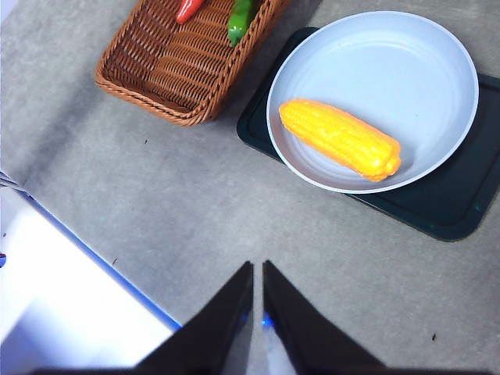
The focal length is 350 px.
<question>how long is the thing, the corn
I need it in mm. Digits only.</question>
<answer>130</answer>
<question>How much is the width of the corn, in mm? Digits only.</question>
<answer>45</answer>
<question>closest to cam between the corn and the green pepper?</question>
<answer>corn</answer>
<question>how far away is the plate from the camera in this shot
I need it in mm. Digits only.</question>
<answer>364</answer>
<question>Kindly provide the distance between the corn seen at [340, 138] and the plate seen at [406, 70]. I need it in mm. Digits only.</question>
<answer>117</answer>
